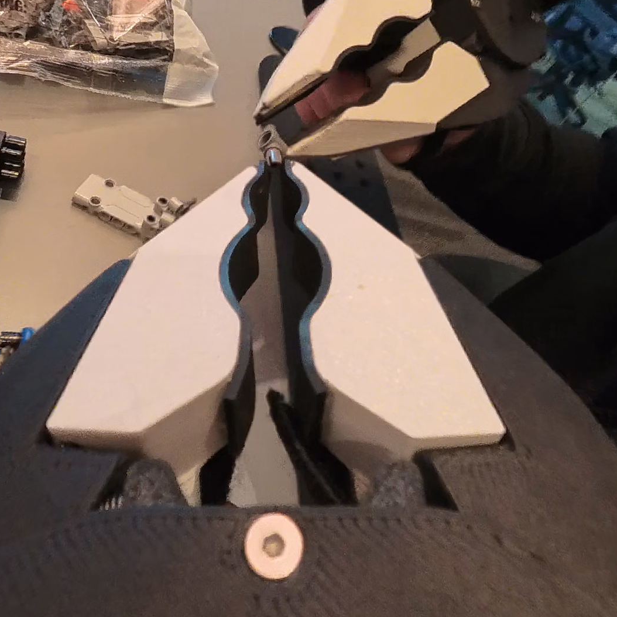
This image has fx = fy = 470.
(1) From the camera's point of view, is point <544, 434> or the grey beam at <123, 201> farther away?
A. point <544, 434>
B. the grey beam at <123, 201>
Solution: B
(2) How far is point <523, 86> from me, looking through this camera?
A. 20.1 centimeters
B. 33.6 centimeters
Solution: A
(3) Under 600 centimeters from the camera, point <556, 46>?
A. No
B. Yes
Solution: B
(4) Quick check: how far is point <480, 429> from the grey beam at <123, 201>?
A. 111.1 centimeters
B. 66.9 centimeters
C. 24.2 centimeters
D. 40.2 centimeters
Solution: C
